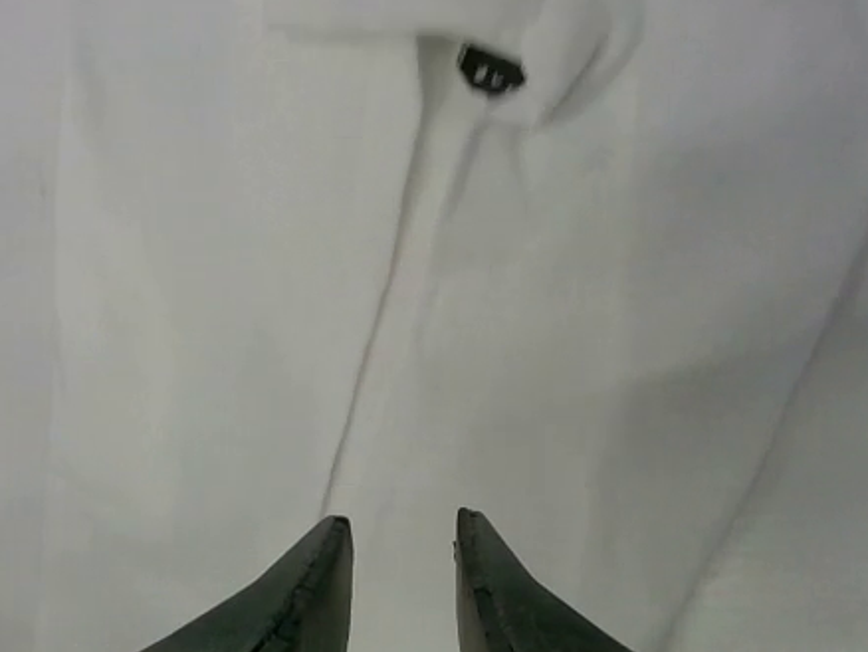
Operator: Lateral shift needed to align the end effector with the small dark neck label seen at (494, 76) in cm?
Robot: right: 2.2
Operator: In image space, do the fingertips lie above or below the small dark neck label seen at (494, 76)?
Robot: below
